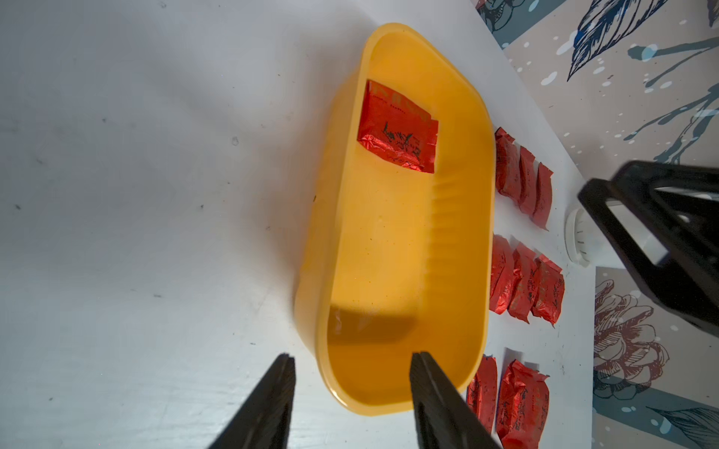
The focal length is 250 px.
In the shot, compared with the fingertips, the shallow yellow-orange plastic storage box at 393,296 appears higher.
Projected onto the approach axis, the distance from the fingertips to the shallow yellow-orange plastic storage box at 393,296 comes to 11.7 cm.
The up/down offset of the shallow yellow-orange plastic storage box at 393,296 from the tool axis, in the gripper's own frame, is 7.9 cm down.
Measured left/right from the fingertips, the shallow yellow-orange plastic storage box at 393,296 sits 3.6 cm to the right.
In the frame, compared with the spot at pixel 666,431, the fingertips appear higher.
